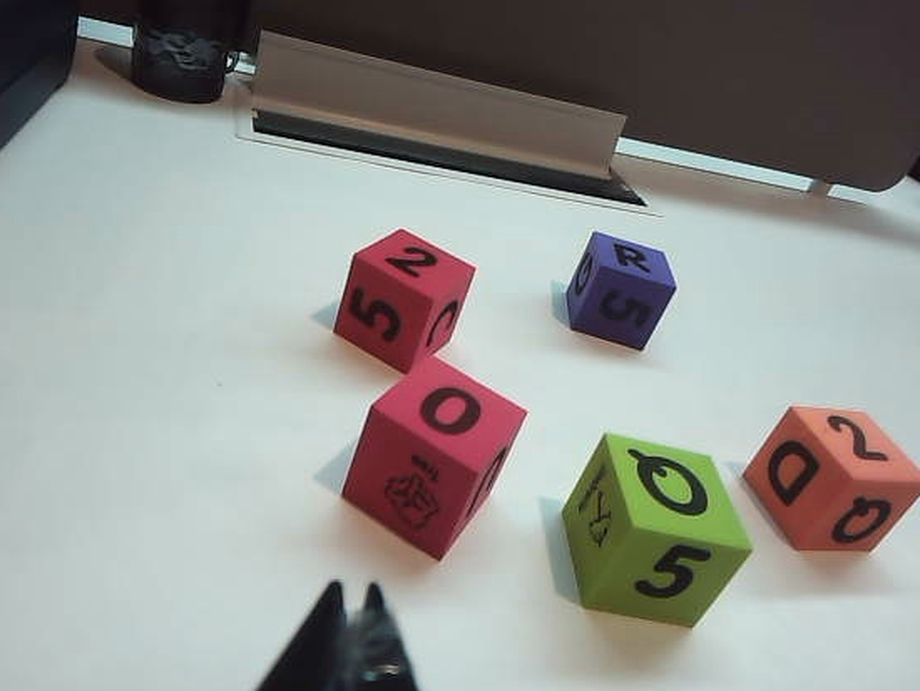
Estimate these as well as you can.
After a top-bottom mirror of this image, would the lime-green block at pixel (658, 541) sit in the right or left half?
right
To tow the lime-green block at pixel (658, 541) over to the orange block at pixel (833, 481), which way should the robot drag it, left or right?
right
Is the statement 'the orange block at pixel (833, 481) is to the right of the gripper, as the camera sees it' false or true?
true
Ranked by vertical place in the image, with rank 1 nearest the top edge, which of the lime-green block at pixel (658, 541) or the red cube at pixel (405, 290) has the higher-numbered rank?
the lime-green block
